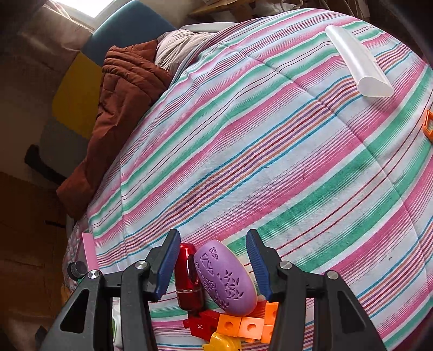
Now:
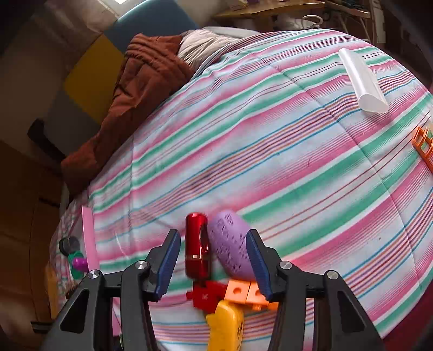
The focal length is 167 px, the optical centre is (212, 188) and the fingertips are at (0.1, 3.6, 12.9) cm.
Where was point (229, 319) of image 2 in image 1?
[223, 348]
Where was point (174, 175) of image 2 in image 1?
[159, 198]
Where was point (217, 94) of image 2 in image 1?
[195, 98]
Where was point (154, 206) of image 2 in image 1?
[145, 232]
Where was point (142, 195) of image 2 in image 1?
[133, 220]
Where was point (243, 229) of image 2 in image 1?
[230, 265]
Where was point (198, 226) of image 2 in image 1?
[185, 257]
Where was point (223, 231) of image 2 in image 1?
[208, 267]
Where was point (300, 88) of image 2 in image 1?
[287, 79]
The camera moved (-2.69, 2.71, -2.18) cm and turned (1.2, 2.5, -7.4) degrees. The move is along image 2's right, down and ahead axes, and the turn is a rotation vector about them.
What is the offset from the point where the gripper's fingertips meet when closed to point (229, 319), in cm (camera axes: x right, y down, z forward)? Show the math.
Same point in image 1: (223, 348)
Lens distortion: too large to triangulate
Estimated depth ≈ 11.0 cm
Right of the camera ≈ 1.4 cm
Down from the camera ≈ 11.4 cm
Offset = (right, down, depth) - fingertips = (1.4, 11.4, 11.0) - (0.1, 3.6, 12.9) = (1.3, 7.8, -1.9) cm
Between the fingers? no
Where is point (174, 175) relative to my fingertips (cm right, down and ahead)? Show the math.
Same point in image 1: (159, 198)
Lens distortion: small
Corrected for the turn = (159, 198) rotated by (-1.2, -2.5, 7.4) degrees = (150, 194)
Shift in x = 150 - 174 = -24 px
Pixels from centre = 150 - 212 = -62 px
Depth = (focal length · move right - pixels from centre · move ahead) / shift = (167 · (-2.69) - (-62) · (-2.18)) / (-24) = (-449.23 - 135.16) / (-24) = -584.39 / (-24) = 24.3 cm
Right of the camera ≈ -5.8 cm
Down from the camera ≈ -2.0 cm
Offset = (right, down, depth) - fingertips = (-5.8, -2.0, 24.3) - (0.1, 3.6, 12.9) = (-5.9, -5.6, 11.4) cm
Between the fingers? no
